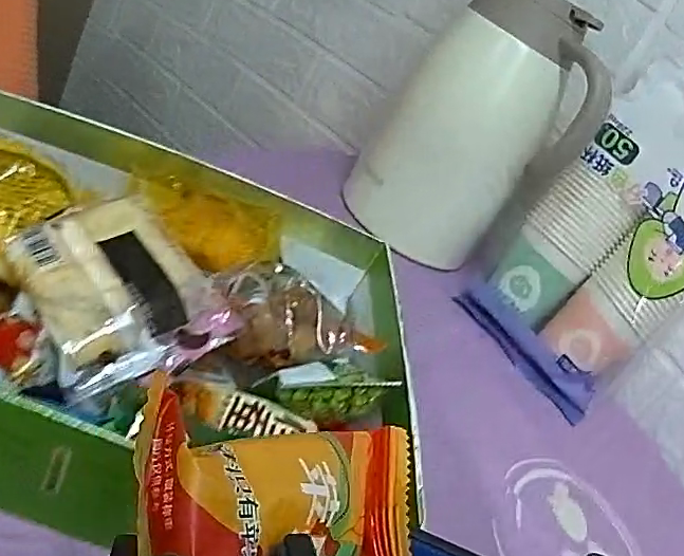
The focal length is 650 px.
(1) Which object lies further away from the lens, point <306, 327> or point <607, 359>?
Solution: point <607, 359>
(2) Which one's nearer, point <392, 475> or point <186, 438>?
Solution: point <186, 438>
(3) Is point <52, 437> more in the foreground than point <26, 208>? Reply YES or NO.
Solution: YES
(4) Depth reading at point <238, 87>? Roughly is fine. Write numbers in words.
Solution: eighty centimetres
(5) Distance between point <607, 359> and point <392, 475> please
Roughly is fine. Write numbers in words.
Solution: thirty-nine centimetres
